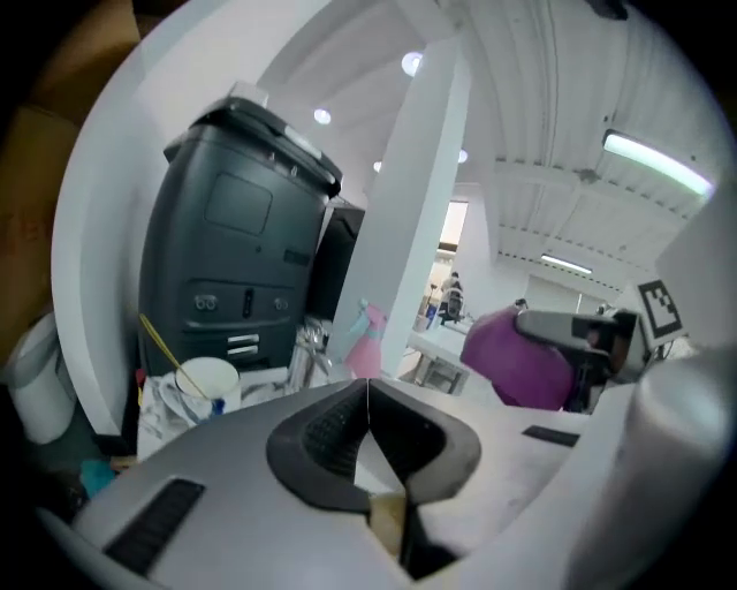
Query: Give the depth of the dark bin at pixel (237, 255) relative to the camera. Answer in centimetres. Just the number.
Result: 38.6
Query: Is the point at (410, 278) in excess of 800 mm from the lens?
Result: No.
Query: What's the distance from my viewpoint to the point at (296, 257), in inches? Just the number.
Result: 21.8
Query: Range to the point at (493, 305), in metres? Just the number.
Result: 4.376
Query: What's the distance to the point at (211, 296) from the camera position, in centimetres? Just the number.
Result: 35.6
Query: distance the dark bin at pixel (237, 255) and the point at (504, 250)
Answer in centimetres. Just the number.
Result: 563.9
